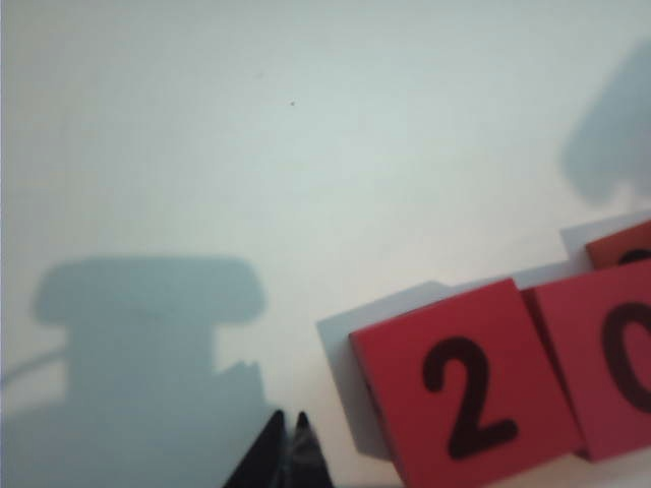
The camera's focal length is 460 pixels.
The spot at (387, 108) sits 21.1cm from the camera.
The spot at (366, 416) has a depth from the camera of 18.1cm.
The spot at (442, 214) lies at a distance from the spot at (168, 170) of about 12.2cm.
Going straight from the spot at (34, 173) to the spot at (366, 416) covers 17.6cm.
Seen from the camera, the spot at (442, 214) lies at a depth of 19.9cm.
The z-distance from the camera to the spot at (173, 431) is 17.8cm.
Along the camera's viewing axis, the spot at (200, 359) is 18.5cm out.
